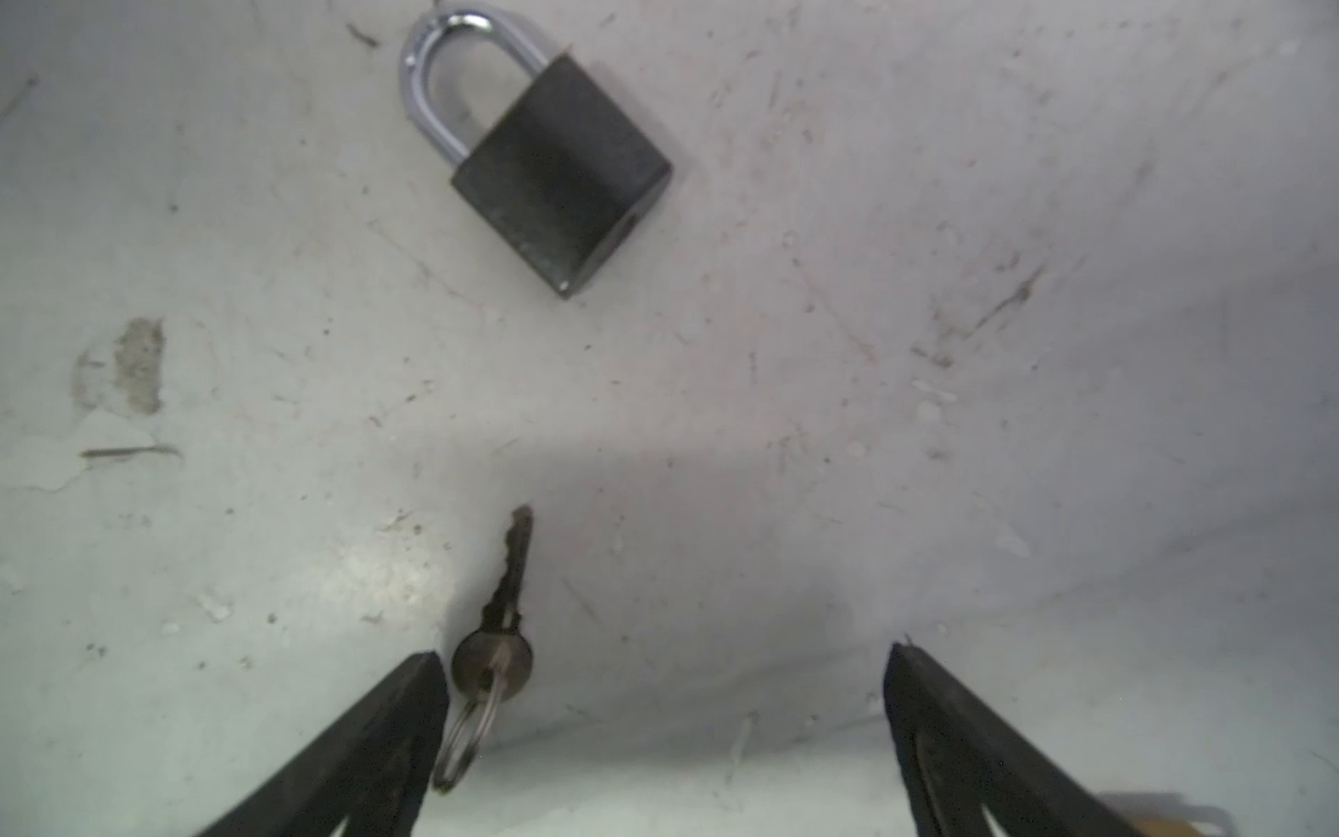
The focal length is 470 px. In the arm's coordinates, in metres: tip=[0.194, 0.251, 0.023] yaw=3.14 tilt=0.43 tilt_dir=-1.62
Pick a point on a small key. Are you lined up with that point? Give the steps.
Small key: at (499, 616)
Going straight down, the gripper lands at: (655, 645)
Gap right in the picture ≈ -0.034 m
Gap up in the picture ≈ 0.008 m
Picture right, in the arm's axes = (cos(yaw), sin(yaw)) = (cos(3.14), sin(3.14)) = (-1.000, 0.002)
Picture up, in the arm's axes = (-sin(yaw), cos(yaw)) = (-0.002, -1.000)
Move = gap right × picture right + gap up × picture up = -0.034 × (-1.000, 0.002) + 0.008 × (-0.002, -1.000) = (0.034, -0.008) m
Target = tip + move = (0.194, 0.251) + (0.034, -0.008) = (0.228, 0.243) m
Length of the move = √(0.034² + (-0.008)²) = 0.035 m
Lined up (within 0.02 m)? 0.035 ≥ 0.02, so no
